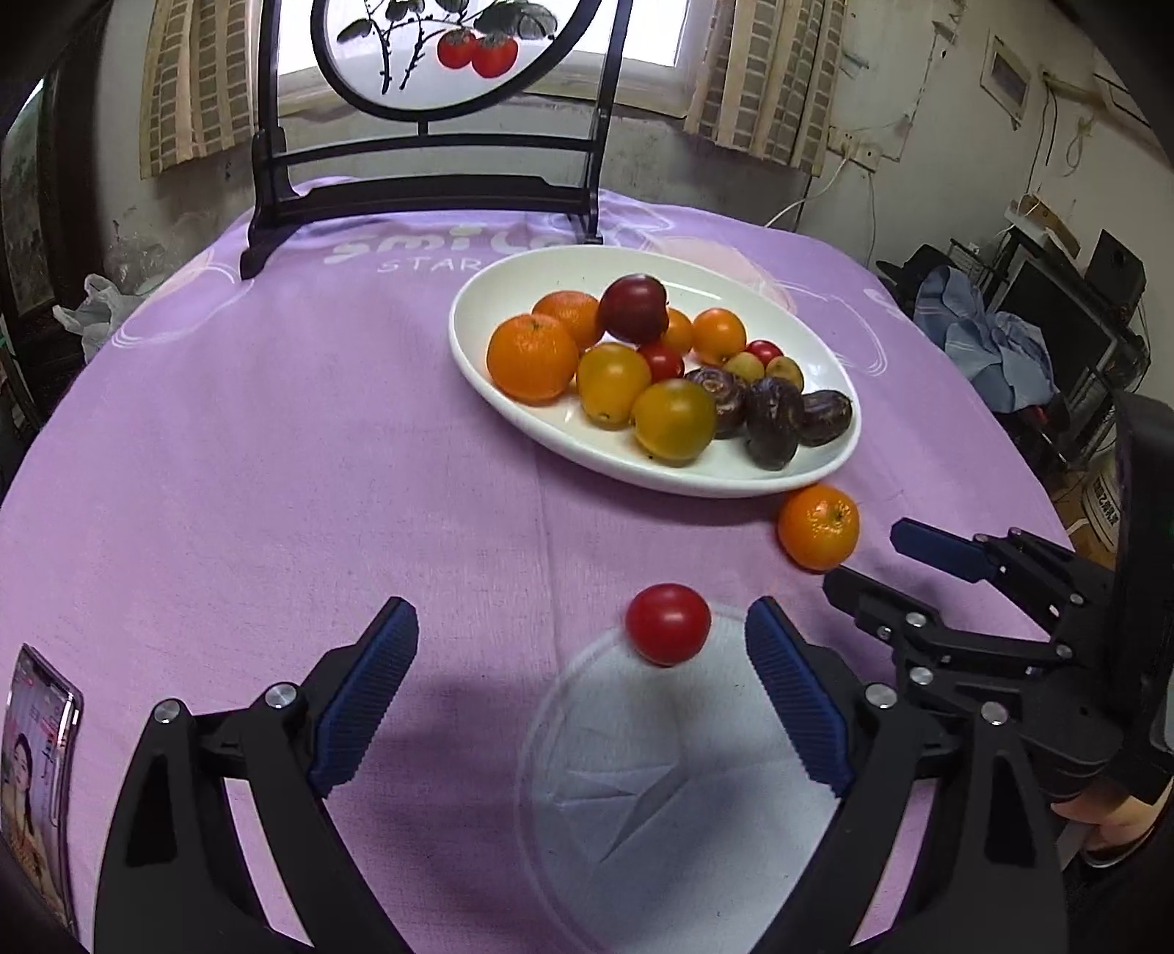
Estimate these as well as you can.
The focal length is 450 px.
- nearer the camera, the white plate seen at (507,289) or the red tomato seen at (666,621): the red tomato
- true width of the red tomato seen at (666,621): 3.0 cm
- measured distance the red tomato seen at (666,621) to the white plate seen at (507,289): 23.7 cm
